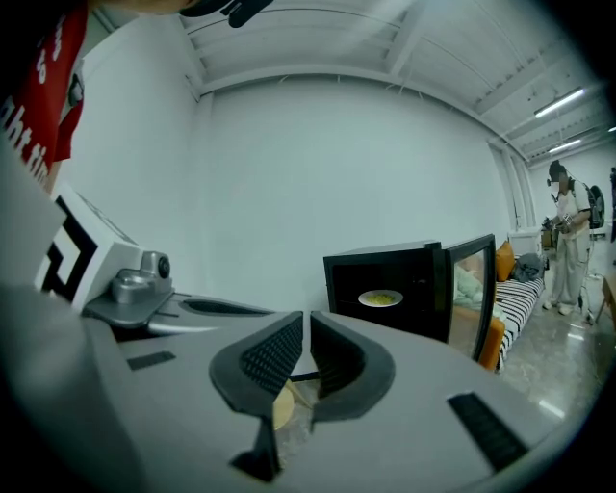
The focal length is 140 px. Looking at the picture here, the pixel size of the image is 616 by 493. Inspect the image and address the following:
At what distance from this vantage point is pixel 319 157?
0.98m

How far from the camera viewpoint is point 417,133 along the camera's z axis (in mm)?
1041

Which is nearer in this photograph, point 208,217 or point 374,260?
point 374,260

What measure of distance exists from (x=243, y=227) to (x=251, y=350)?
988mm

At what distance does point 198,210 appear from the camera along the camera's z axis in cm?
93.2

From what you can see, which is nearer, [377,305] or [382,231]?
[377,305]

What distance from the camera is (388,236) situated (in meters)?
0.97

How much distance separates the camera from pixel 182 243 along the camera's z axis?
2.766 ft

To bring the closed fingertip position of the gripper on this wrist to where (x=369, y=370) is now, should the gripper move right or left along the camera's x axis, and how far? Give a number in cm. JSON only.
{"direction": "right", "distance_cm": 3.0}

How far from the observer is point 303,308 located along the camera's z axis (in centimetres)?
93.9

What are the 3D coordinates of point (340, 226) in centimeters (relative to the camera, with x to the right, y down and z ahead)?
(23.0, -10.4, 96.4)

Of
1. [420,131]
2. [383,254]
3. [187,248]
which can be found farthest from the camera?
[420,131]

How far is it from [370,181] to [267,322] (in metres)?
1.15

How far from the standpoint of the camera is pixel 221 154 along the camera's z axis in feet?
3.15

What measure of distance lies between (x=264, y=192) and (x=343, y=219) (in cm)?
57.5

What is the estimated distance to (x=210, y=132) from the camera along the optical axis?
960mm

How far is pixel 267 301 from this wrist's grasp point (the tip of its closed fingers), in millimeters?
931

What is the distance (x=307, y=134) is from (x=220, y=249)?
1.09 m

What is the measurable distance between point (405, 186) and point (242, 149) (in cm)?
133.3

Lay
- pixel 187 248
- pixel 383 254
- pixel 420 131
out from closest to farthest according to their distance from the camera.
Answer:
1. pixel 383 254
2. pixel 187 248
3. pixel 420 131

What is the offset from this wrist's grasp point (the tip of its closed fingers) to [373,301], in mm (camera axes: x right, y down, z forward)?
(229, 143, 325)

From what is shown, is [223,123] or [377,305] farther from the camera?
[223,123]

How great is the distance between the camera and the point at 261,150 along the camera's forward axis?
0.97 m

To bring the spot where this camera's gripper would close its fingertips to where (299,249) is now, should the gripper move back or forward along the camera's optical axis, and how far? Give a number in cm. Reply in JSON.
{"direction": "forward", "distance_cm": 84.3}

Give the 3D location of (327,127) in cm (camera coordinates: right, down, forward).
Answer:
(17.5, -93.1, 99.5)

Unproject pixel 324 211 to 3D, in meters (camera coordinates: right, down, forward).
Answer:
(0.126, -0.208, 0.964)

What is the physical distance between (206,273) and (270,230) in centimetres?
57.5
